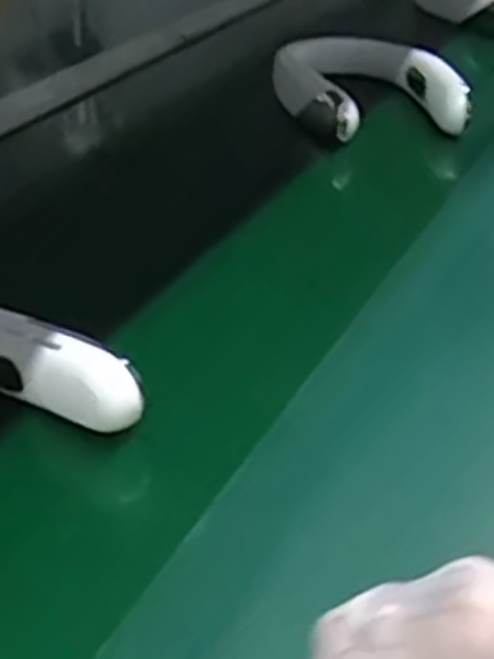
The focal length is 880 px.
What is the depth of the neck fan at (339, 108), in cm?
94.9
